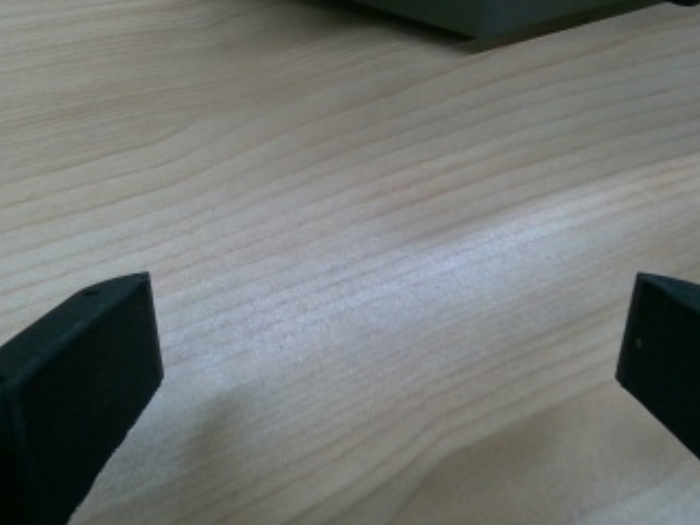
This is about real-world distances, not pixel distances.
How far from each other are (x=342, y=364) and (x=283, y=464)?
34 mm

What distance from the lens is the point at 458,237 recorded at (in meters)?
0.172

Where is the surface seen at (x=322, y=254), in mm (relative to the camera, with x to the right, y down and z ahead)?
(-10, -3, 166)

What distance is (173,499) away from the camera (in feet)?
0.419

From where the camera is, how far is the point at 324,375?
0.479ft

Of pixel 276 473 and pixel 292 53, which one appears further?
pixel 292 53

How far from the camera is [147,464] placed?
0.433 ft

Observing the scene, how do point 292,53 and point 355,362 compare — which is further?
point 292,53

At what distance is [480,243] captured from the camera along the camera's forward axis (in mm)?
171

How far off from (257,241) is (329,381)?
0.184 ft

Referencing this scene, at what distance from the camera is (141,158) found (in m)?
0.186

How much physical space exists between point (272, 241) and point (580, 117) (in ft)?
0.477

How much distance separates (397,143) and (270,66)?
7.4 cm

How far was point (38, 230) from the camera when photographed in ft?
0.540

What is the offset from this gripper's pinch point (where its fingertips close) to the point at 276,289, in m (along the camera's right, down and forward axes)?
(-0.032, 0.002, 0.045)

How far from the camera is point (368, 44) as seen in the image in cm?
23.2

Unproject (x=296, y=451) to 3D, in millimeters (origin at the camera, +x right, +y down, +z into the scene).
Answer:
(-15, 54, 135)

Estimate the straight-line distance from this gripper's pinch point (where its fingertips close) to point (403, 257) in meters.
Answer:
0.056

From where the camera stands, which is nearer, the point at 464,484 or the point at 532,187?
the point at 464,484

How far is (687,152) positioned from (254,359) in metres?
0.193

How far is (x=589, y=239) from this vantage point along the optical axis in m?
0.174

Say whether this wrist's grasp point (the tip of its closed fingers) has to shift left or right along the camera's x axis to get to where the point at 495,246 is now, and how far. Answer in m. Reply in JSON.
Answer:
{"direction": "right", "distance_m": 0.045}

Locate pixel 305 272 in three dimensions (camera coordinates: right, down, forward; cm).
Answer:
(-1.5, 0.3, 16.3)

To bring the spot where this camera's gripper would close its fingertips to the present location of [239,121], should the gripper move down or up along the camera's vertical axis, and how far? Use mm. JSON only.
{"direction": "up", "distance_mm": 67}
